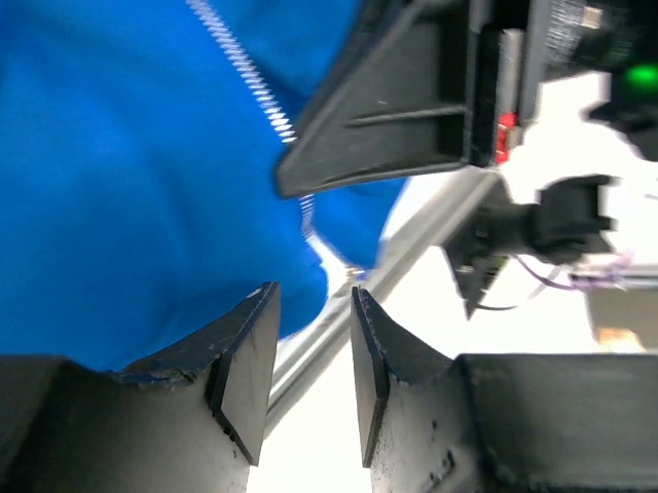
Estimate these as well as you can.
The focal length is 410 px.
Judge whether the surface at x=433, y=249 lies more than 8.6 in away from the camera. yes
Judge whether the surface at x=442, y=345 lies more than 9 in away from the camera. yes
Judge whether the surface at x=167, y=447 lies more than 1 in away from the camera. yes
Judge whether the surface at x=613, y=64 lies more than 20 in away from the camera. no
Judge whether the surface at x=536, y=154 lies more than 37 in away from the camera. no
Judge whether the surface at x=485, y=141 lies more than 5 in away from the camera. yes
